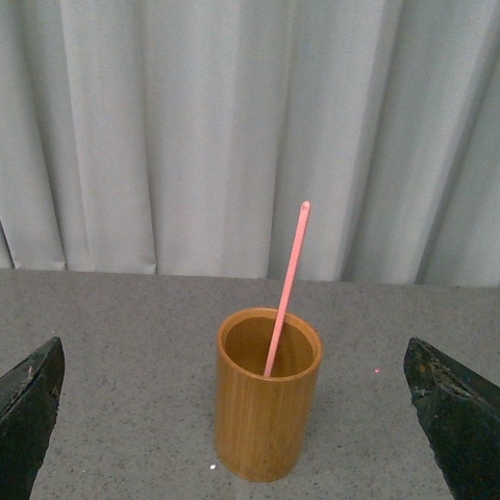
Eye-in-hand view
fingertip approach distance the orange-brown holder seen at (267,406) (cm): 14
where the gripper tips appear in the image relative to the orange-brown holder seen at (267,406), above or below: above
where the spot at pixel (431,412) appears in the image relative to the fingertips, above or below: below
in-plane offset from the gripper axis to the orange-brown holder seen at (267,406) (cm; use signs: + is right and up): [+5, -18]
